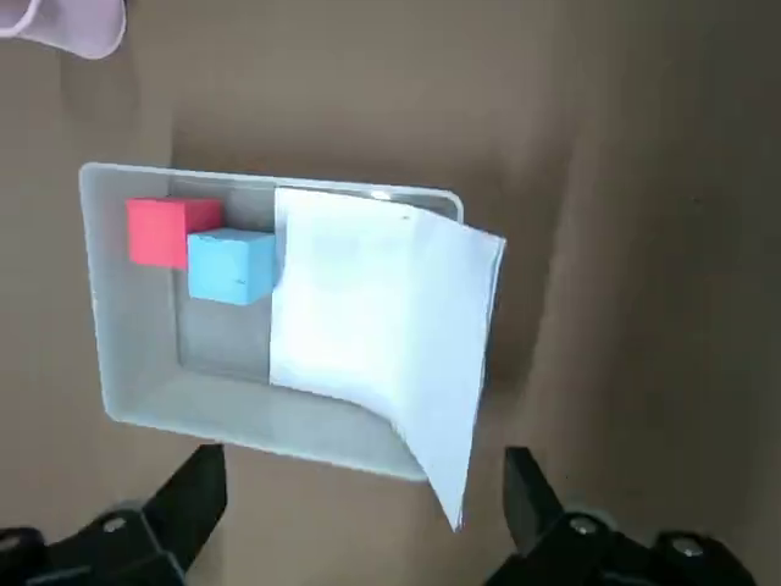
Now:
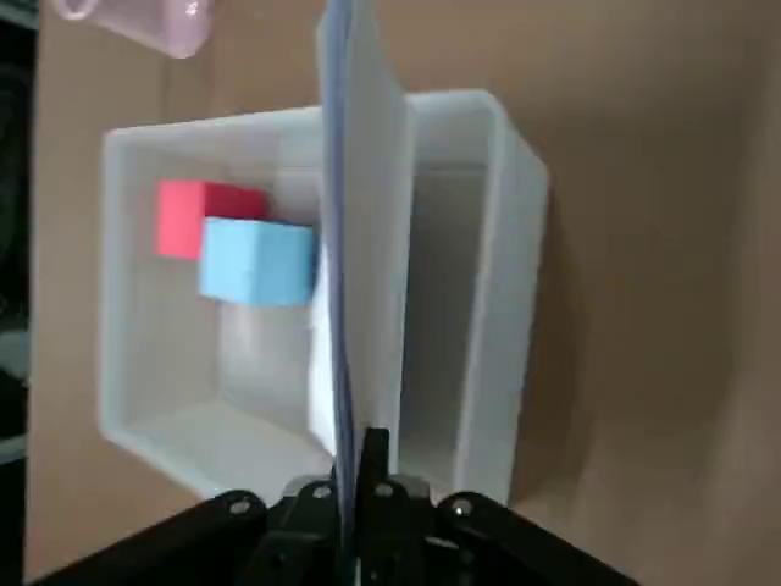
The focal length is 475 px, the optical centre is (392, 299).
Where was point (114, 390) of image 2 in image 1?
[112, 385]
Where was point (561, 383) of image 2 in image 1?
hidden
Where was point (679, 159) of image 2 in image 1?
[532, 203]
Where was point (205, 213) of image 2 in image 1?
[187, 230]
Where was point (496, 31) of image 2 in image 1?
[418, 102]
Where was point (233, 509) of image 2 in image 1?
on the gripper
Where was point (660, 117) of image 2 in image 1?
[522, 177]
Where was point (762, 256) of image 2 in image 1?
[571, 259]
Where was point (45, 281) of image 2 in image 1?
out of view
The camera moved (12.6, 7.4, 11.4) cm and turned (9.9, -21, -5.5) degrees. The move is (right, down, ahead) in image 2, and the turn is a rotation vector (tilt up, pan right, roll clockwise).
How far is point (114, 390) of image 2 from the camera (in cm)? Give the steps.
Same point in image 1: (112, 385)
Lens distortion: small
Without the rotation = (112, 385) rotated by (-9.9, 21, 5.5) degrees = (297, 439)
Disparity in x = 297 - 114 = 183 px
Pixels from centre = 297 - 392 = -95 px
Depth = (focal length * move right - pixels from centre * move ahead) / disparity = (475 * 12.6 - (-95) * 11.4) / 183 = (5985 - (-1083)) / 183 = 7068 / 183 = 38.6 cm
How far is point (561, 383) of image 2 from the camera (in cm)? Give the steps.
Same point in image 1: hidden, so can't triangulate
Depth by eye ~ 27.9 cm
